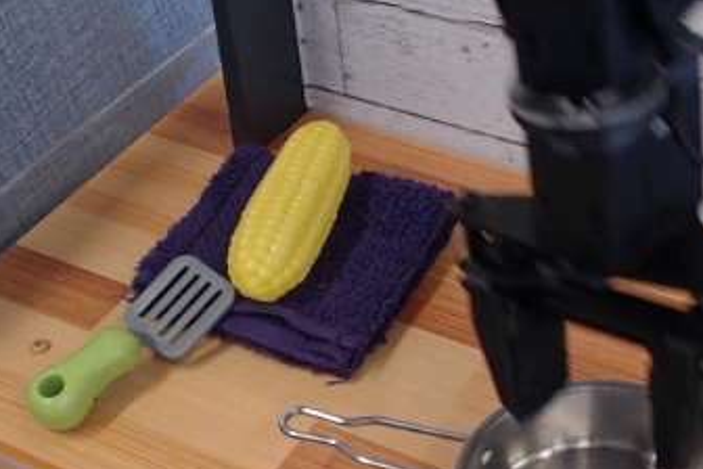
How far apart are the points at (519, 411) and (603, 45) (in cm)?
13.1
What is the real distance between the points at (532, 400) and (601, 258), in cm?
7.5
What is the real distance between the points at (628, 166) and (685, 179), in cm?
3.2
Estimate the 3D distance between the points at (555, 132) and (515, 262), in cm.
7.0
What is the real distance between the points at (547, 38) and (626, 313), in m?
0.08
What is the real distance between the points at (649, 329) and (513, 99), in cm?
7.4
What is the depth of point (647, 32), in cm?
30.7
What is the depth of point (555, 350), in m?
0.40
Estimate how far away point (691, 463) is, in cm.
35.9
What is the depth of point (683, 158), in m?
0.34
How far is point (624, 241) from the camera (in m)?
0.33
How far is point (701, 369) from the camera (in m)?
0.33
